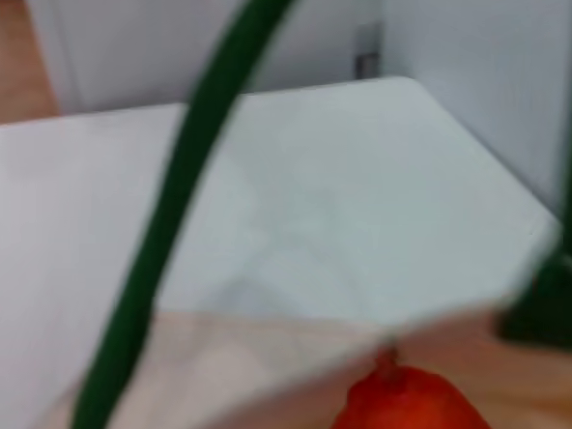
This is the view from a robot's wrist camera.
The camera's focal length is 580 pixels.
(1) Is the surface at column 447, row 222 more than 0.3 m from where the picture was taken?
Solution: Yes.
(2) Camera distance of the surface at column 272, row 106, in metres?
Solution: 0.709
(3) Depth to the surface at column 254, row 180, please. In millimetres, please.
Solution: 584
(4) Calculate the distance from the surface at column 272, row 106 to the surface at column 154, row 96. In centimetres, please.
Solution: 15.4
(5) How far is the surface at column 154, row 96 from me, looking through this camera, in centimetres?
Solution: 74.1
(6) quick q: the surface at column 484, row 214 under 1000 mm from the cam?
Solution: Yes.
